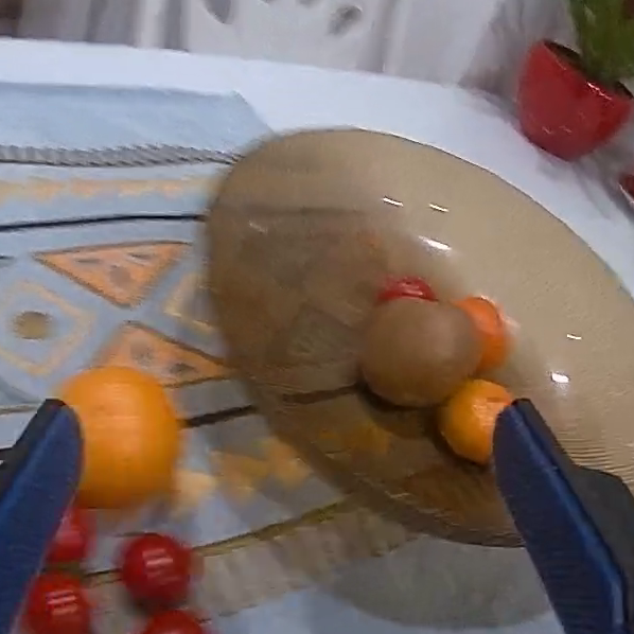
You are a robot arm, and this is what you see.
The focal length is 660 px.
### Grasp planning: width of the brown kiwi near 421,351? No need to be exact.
Roughly 6 cm.

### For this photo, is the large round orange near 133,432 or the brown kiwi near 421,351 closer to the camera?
Going with the large round orange.

